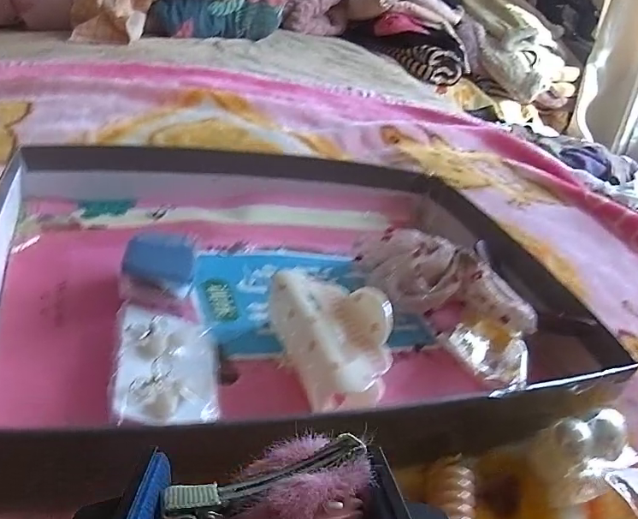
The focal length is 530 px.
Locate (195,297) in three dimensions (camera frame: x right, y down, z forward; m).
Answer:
(-0.059, 0.018, 0.248)

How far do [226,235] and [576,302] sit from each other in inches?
8.21

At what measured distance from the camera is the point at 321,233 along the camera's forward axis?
34.3 centimetres

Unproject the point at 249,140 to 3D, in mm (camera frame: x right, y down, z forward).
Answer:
(-62, -110, 478)

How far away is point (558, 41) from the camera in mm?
1752

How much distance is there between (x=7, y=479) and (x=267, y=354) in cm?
12.5

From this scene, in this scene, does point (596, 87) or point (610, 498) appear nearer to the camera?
point (610, 498)

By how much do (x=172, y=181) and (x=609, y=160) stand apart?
1529 mm

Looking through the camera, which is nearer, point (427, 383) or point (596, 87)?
point (427, 383)

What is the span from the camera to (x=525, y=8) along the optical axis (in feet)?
5.816

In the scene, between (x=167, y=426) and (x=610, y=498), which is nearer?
(x=167, y=426)

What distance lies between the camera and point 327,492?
0.331 ft

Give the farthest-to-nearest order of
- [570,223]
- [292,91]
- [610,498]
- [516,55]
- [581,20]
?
[581,20] → [516,55] → [292,91] → [570,223] → [610,498]

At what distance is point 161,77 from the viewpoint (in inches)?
24.16

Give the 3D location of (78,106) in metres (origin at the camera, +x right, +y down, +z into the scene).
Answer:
(-0.230, -0.157, 0.467)

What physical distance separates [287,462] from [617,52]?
6.661 feet

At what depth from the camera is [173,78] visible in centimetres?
61.9

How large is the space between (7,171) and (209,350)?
0.154m

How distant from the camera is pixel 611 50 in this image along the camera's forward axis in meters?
1.613

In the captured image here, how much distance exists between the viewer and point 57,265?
245 mm

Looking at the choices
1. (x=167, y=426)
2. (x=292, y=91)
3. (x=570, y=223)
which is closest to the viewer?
(x=167, y=426)

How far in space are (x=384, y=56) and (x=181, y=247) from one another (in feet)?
5.140

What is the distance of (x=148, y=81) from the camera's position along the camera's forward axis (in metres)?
0.591
